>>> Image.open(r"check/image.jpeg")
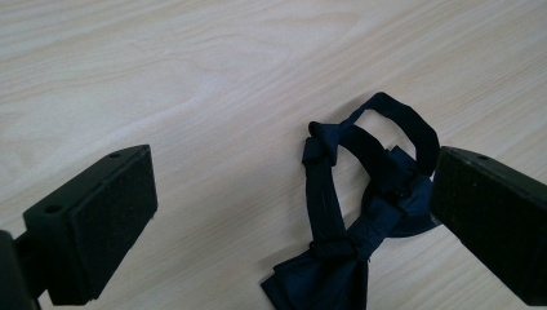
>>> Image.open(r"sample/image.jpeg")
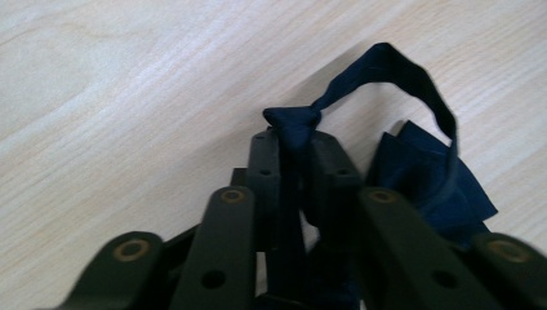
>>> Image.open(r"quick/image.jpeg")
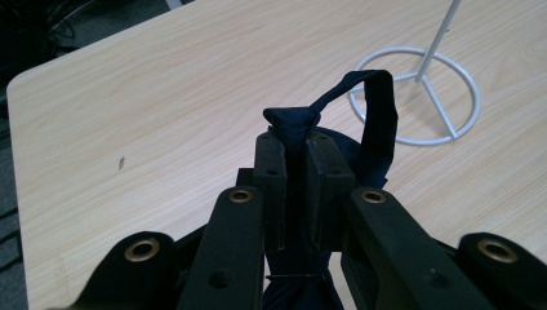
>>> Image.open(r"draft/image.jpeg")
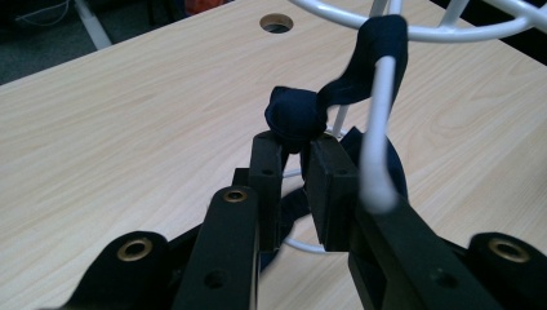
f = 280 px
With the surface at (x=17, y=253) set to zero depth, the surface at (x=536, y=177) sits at 59 mm.
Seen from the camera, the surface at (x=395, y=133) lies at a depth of 314 mm.
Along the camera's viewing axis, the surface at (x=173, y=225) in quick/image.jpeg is 266 mm out.
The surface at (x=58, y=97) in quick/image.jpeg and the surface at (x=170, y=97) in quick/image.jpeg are 153 mm apart.
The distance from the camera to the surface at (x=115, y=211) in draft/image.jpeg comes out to 254 mm.
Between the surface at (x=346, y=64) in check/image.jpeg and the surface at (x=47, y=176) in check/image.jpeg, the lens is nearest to the surface at (x=47, y=176) in check/image.jpeg.
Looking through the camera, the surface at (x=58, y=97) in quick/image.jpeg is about 358 mm away.
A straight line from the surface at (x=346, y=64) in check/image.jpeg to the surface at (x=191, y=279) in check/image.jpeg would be 159 mm long.
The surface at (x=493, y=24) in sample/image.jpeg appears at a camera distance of 115 mm.
